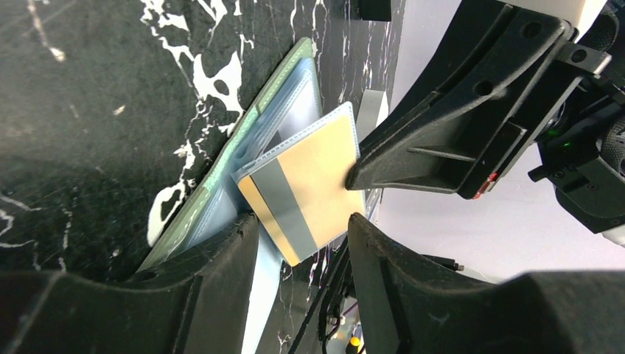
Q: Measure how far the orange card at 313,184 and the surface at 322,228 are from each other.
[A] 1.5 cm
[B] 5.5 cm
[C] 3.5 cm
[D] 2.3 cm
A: [C] 3.5 cm
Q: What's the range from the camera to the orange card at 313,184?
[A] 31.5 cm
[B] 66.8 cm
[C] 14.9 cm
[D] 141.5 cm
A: [C] 14.9 cm
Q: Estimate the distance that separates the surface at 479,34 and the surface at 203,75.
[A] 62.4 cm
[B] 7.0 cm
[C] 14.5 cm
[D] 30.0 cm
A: [C] 14.5 cm
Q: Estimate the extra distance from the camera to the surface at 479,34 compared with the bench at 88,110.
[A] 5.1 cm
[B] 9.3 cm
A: [B] 9.3 cm
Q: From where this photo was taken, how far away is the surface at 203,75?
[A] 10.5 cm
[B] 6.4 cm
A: [A] 10.5 cm
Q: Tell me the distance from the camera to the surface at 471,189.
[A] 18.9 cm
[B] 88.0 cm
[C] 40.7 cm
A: [A] 18.9 cm
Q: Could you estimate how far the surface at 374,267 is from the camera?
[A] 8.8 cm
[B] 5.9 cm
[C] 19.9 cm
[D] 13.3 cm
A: [A] 8.8 cm
